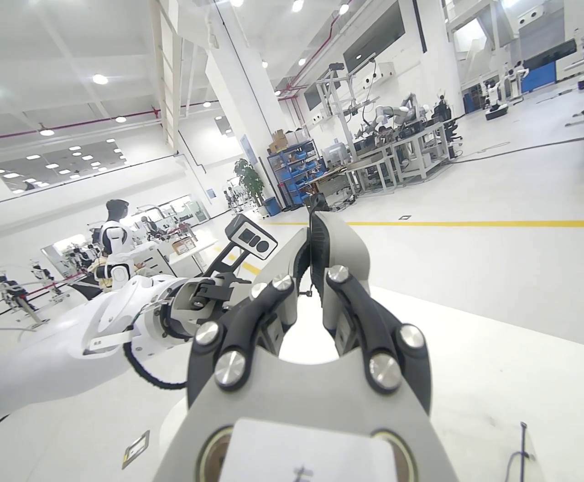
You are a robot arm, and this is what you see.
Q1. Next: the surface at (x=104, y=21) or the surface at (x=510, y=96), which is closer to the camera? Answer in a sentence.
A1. The surface at (x=104, y=21) is in front.

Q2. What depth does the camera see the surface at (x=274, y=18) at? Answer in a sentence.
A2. The camera is 5.15 meters from the surface at (x=274, y=18).

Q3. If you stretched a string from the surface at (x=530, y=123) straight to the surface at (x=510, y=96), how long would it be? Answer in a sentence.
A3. It comes to 2.82 meters.

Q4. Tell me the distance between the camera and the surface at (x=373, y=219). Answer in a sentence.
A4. It's 2.96 meters away.

